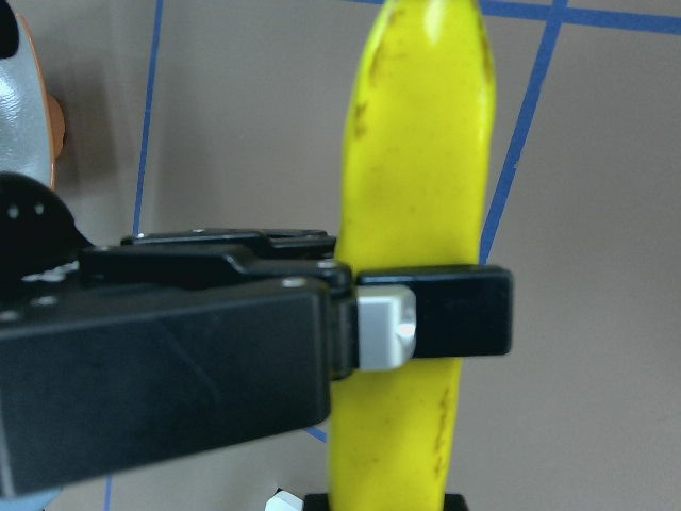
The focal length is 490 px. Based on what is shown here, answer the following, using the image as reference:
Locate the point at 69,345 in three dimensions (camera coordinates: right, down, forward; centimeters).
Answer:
(-4.6, 1.5, 8.3)

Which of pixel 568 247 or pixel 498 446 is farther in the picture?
pixel 498 446

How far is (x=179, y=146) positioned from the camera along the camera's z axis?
20.85 inches

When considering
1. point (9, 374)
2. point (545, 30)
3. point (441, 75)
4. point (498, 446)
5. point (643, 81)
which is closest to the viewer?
point (9, 374)

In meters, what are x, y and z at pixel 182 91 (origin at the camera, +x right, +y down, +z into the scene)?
(-0.167, -0.171, 0.516)

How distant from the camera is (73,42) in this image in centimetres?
59.8

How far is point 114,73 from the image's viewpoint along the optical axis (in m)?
0.569

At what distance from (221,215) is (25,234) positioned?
0.376 m

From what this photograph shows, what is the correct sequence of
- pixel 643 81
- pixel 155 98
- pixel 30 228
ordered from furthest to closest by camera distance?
pixel 155 98 → pixel 643 81 → pixel 30 228

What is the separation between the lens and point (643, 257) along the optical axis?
324 millimetres

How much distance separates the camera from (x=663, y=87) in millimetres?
307

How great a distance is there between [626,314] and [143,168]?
50.1cm

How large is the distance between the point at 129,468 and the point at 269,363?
30 millimetres

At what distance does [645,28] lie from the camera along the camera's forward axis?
307mm

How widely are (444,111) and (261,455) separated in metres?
0.498

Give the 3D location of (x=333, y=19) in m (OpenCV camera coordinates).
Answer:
(-0.006, -0.199, 0.416)

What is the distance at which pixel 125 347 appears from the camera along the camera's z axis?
3.38 inches

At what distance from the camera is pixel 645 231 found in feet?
1.056

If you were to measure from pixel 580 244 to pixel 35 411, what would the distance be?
1.123ft

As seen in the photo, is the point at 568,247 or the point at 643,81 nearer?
the point at 643,81

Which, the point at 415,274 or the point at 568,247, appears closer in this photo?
the point at 415,274

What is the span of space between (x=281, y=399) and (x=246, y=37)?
0.444 meters

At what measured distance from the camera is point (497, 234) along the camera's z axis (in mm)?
371
